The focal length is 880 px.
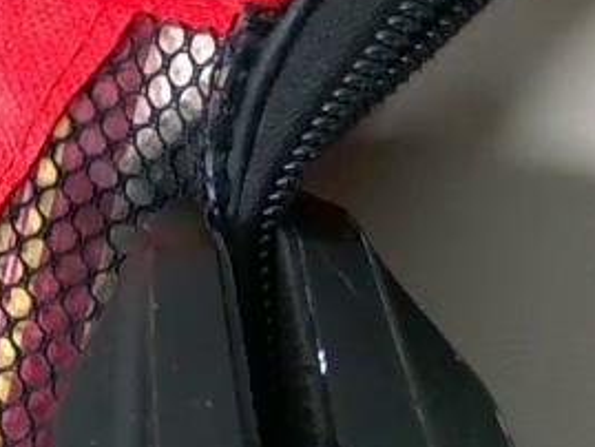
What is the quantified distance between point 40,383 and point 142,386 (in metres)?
0.041

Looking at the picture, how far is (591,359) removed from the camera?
0.095 meters

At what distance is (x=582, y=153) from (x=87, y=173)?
0.054 metres

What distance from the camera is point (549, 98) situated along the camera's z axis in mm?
99

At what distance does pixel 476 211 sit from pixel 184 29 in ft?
0.125

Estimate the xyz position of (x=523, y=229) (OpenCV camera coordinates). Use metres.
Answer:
(0.024, 0.000, 0.099)

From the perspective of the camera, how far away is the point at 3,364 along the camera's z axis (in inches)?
4.03

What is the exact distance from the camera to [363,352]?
0.070 metres

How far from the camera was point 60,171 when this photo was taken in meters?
0.100

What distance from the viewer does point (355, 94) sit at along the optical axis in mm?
78

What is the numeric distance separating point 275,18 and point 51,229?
0.038 m

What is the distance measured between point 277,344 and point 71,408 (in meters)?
0.018

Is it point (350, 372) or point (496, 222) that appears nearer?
point (350, 372)

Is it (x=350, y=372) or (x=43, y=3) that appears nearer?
(x=350, y=372)

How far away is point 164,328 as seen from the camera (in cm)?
6.8

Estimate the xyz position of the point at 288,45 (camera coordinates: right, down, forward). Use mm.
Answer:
(-1, -16, 80)

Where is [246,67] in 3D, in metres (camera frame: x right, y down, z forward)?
(-0.005, -0.015, 0.084)

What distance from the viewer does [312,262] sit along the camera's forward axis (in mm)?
77

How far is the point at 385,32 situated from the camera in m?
0.075
